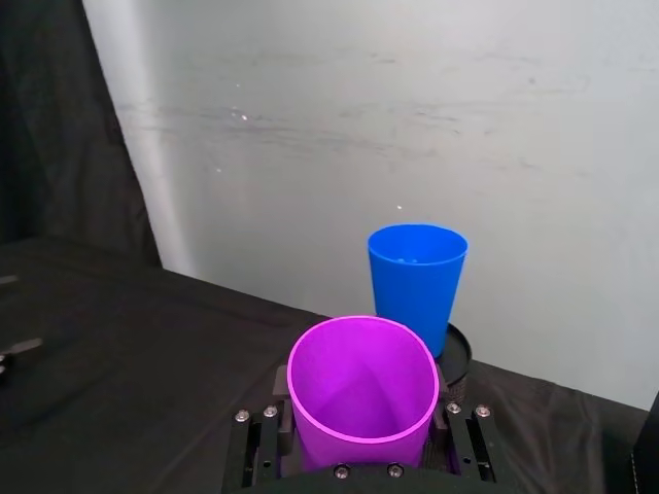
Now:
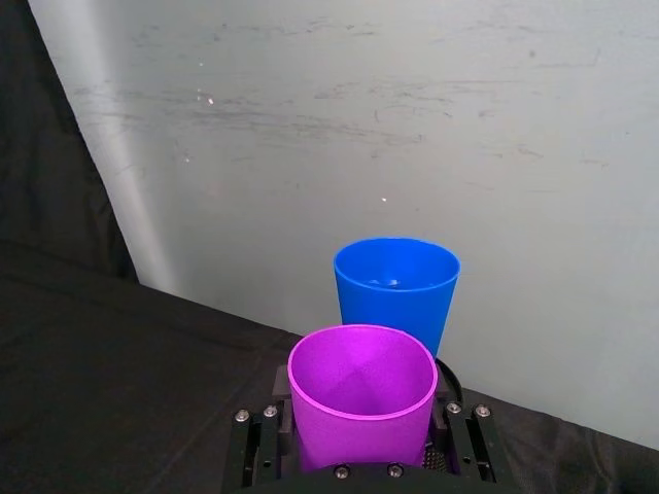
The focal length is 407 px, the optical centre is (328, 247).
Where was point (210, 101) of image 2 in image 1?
[244, 117]
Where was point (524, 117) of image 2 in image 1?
[525, 135]
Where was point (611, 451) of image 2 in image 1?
[597, 408]
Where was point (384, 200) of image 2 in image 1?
[399, 206]
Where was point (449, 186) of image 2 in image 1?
[458, 196]
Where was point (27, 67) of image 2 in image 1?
[85, 85]
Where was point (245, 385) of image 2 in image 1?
[283, 353]
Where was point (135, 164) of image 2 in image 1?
[169, 173]
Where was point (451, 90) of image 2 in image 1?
[461, 110]
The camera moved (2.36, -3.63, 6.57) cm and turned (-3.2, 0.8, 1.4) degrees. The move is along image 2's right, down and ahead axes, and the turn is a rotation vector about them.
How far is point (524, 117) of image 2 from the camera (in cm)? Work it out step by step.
In image 1: (525, 135)
Lens distortion: small
Corrected for the turn = (525, 135) rotated by (3.2, -0.8, -1.4) degrees = (518, 106)
Disparity in y = 106 − 117 = -11 px
Pixels from centre = 106 − 247 = -141 px
Depth = (focal length × move down − pixels from centre × move ahead) ÷ disparity = (407 × (-3.63) − (-141) × 6.57) ÷ (-11) = (-1477.41 − (-926.37)) ÷ (-11) = -551.04 ÷ (-11) = 50.1 cm
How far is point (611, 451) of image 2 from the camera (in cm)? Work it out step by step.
In image 1: (597, 408)
Lens distortion: small
Corrected for the turn = (597, 408) rotated by (3.2, -0.8, -1.4) degrees = (587, 375)
Disparity in y = 375 − 451 = -76 px
Pixels from centre = 375 − 247 = 128 px
Depth = (focal length × move down − pixels from centre × move ahead) ÷ disparity = (407 × (-3.63) − 128 × 6.57) ÷ (-76) = (-1477.41 − 840.96) ÷ (-76) = -2318.37 ÷ (-76) = 30.5 cm
